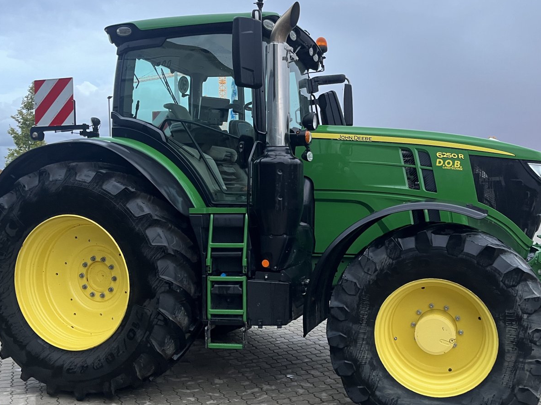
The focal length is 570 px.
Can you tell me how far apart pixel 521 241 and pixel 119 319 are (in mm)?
2911

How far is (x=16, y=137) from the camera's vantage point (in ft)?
85.5

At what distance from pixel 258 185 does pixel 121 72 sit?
1576 mm

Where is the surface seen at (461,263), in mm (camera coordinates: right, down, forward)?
(1123, 358, 3315)

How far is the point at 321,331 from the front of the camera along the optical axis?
231 inches

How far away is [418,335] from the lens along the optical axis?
345 cm

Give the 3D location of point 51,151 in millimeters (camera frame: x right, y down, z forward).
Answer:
(-1615, -374, 4276)

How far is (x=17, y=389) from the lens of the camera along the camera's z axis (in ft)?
14.1

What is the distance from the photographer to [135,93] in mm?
4457

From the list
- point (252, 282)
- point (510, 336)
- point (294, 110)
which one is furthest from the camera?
point (294, 110)

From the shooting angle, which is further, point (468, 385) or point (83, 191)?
point (83, 191)

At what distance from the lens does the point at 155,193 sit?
13.4ft

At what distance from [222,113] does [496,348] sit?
2414 millimetres

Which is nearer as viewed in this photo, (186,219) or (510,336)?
(510,336)

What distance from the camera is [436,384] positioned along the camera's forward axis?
3.43 m

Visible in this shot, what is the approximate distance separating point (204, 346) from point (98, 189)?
6.42 ft

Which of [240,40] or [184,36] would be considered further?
[184,36]

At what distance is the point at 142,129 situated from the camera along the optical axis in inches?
172

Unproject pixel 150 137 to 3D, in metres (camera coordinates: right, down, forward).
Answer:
(-0.90, -0.49, 4.34)

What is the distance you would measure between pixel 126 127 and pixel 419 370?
279cm

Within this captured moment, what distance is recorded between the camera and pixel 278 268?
382 cm

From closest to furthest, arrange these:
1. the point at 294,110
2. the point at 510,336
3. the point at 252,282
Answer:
the point at 510,336 → the point at 252,282 → the point at 294,110

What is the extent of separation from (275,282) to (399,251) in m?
0.86
